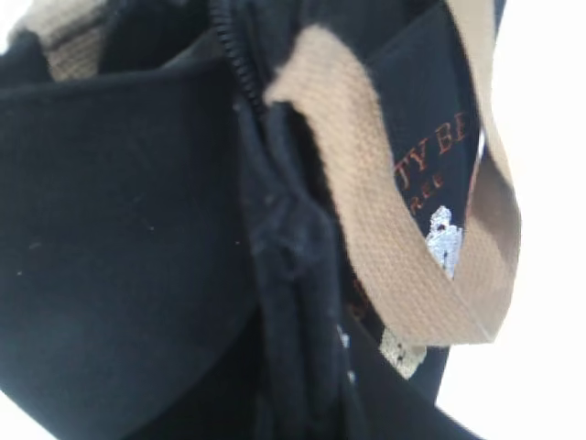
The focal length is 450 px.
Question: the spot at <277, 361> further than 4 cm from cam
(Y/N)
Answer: Y

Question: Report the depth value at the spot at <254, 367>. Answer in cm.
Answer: 8.1 cm

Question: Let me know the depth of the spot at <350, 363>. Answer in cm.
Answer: 8.3 cm

